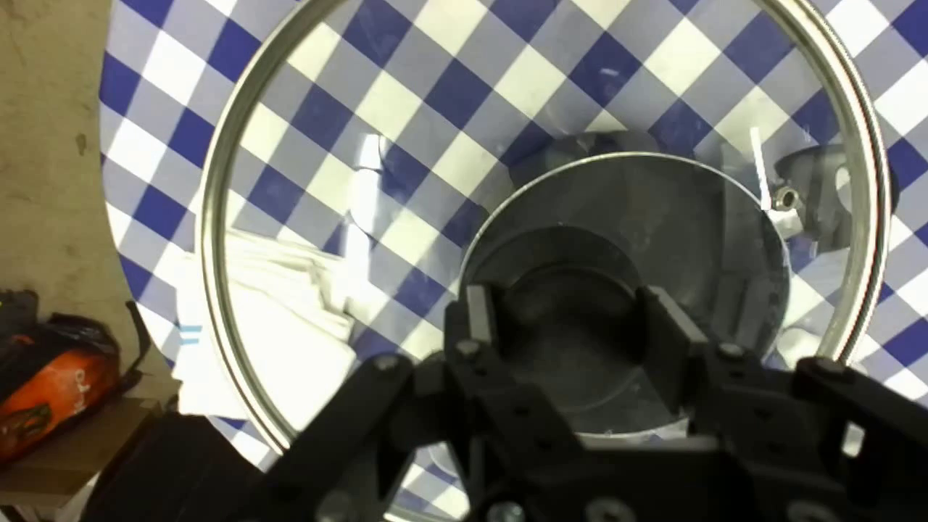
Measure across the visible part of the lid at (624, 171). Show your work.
Real size ≈ 24.5 cm
Opposite edges: (200, 241), (876, 130)
Size in pixels = √((876 - 200)² + (241 - 130)²) = 685 px
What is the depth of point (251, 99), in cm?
18.7
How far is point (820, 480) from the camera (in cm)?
7.9
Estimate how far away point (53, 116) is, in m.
1.296
